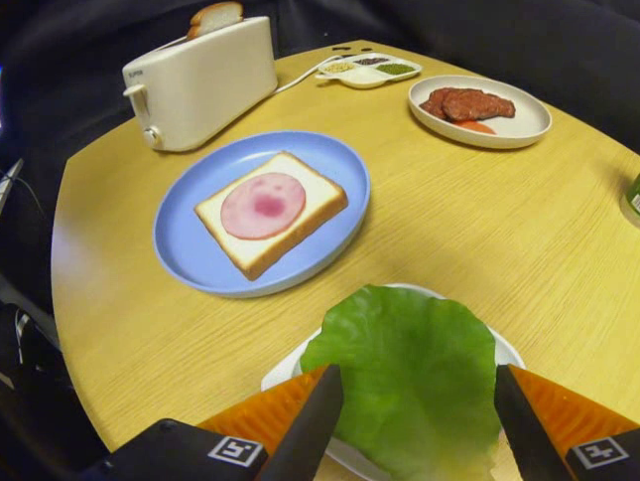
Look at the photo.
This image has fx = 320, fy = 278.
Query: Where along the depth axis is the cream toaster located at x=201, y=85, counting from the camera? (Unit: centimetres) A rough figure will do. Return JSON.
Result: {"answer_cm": 34}
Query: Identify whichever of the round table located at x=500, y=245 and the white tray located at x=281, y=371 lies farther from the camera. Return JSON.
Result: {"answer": "round table"}
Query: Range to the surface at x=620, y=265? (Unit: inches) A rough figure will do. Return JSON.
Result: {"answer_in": 8}
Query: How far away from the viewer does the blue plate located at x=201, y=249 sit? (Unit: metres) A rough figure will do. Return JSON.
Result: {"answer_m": 0.28}
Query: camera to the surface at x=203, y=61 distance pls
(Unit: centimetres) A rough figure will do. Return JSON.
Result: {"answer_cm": 32}
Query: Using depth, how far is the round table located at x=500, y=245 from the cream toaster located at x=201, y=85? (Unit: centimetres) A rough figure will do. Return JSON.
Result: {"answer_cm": 39}
